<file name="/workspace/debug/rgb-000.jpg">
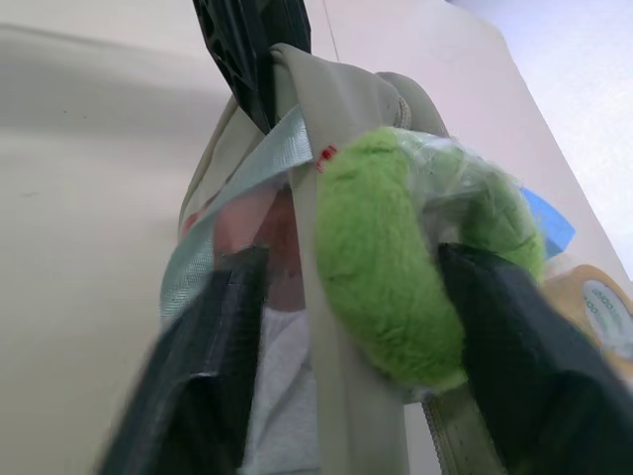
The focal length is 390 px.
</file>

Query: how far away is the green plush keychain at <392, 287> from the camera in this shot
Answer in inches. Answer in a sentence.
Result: It's about 3.0 in away.
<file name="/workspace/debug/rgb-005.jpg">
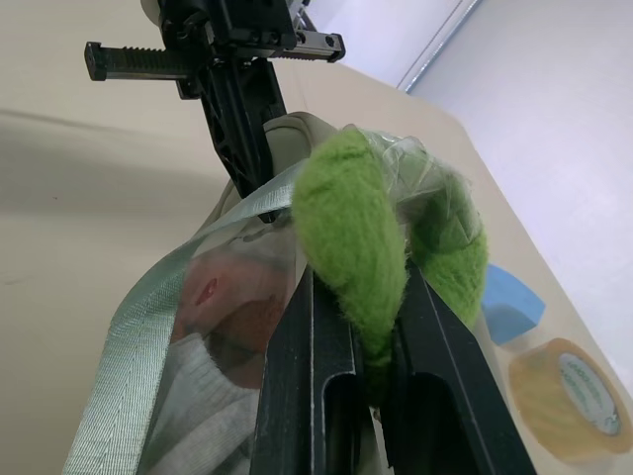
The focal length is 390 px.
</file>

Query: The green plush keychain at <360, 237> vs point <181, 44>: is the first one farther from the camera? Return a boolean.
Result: False
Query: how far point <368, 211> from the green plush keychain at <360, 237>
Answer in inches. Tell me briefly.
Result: 0.2 in or so.
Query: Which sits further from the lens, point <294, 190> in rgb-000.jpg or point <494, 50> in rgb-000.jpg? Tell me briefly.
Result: Looks like point <494, 50> in rgb-000.jpg.
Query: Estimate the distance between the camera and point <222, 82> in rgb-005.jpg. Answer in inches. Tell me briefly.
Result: About 6.5 in from the camera.
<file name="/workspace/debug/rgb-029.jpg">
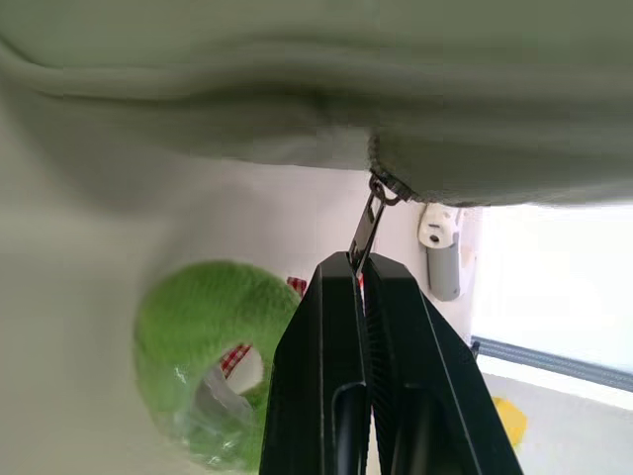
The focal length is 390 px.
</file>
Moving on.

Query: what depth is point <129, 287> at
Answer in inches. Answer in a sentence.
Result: The depth is 4.5 in.
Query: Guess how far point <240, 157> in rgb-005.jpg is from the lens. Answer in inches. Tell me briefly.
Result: 6.6 in, roughly.
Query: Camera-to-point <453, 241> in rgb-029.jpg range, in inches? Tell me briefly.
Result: 14.9 in, roughly.
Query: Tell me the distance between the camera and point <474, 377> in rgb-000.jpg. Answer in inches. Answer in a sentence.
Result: It's roughly 3.0 in from the lens.
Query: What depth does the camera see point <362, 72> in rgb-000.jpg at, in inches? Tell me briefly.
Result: Close to 5.3 in.
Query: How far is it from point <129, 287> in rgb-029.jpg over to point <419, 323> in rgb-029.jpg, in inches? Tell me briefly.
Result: approx 3.4 in
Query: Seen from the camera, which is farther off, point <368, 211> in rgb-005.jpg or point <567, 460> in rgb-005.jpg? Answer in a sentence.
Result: Point <567, 460> in rgb-005.jpg is farther.
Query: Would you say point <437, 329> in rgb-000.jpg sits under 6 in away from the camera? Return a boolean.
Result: True
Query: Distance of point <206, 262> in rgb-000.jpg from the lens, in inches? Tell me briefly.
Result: Approximately 5.5 in.
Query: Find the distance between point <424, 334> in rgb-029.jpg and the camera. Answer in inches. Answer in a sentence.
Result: That's 2.6 in.
